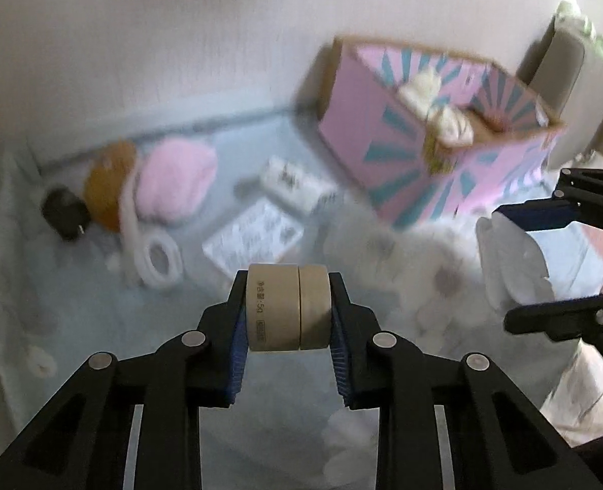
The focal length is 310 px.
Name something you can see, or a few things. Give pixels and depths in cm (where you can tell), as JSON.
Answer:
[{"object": "tan tape roll", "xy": [289, 307], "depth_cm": 10.3}, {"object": "black cap", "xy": [60, 209], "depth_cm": 16.8}, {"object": "blue floral cloth", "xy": [96, 297], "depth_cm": 17.5}, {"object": "tissue pack", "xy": [293, 184], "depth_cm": 21.2}, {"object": "clear labelled box", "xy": [254, 237]}, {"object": "grey chair", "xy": [568, 68]}]

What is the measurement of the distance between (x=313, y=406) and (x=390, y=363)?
0.127 meters

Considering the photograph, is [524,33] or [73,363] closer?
[73,363]

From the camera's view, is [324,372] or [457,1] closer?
[324,372]

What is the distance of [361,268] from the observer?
0.231 m

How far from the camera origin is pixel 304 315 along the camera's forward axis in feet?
0.339

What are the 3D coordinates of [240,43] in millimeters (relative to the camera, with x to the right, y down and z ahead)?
(-50, -165, 216)

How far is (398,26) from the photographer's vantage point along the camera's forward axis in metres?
0.260

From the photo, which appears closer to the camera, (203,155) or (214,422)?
(214,422)

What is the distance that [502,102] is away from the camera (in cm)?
35.0

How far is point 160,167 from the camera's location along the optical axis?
0.202 metres

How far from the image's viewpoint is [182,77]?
0.218 m

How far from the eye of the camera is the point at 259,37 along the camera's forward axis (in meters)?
0.219

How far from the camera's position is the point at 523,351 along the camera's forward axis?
0.215m

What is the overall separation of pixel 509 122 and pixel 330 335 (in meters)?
0.435

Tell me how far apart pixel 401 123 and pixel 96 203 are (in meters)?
0.229

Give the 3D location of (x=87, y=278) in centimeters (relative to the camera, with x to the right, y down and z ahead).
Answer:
(-14.7, 2.7, 17.9)

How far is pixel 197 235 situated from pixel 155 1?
179 mm
